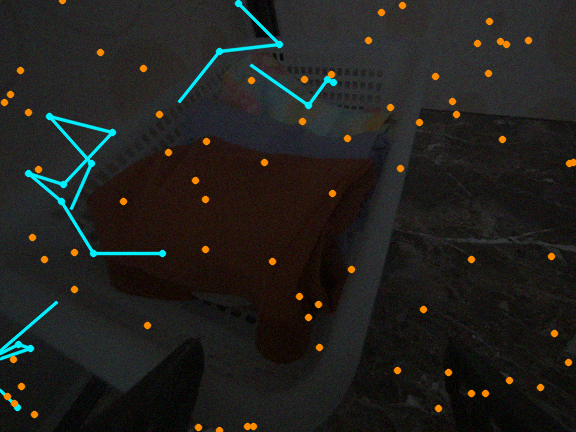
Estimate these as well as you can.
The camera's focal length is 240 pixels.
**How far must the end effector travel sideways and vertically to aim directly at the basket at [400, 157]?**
50 mm right, 48 mm up

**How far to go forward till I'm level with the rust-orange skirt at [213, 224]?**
69 mm

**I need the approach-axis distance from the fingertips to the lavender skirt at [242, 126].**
193 mm

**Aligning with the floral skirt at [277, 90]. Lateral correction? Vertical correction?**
54 mm left, 83 mm up

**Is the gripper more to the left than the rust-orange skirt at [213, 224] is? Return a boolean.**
False

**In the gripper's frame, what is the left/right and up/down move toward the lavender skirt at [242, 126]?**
81 mm left, 53 mm up

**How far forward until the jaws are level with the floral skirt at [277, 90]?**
251 mm

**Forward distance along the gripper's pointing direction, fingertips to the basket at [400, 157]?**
95 mm

